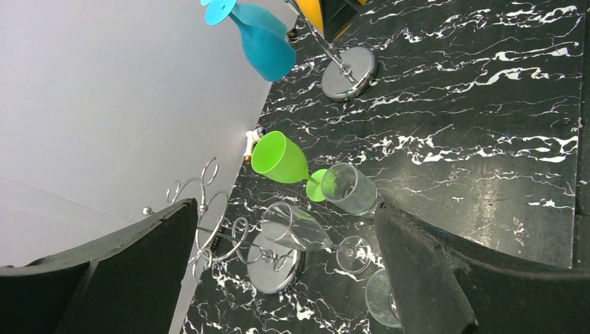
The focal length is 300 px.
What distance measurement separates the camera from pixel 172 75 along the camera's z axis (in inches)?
28.50

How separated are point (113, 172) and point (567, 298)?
72.4 cm

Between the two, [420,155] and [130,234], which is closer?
[130,234]

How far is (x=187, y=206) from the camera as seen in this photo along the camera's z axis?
0.451 feet

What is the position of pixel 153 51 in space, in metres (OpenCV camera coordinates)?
(-0.313, -0.273, 0.688)

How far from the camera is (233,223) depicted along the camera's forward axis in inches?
30.78

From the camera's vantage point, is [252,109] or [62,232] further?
[252,109]

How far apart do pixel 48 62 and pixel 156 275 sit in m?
0.65

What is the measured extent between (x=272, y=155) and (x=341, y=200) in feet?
0.56

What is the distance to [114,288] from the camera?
8.0cm

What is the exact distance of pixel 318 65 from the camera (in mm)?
826

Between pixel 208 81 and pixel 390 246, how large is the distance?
0.76m

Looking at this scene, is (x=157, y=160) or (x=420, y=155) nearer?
(x=420, y=155)

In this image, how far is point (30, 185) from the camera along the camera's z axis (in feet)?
1.78

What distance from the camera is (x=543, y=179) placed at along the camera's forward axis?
1.315 feet

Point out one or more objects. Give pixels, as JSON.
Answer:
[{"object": "clear glass", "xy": [383, 299]}, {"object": "clear flute", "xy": [296, 226]}]

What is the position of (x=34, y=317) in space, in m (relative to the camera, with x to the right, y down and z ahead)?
(-0.049, 0.028, 0.057)

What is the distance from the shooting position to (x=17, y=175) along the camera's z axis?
52.8 centimetres
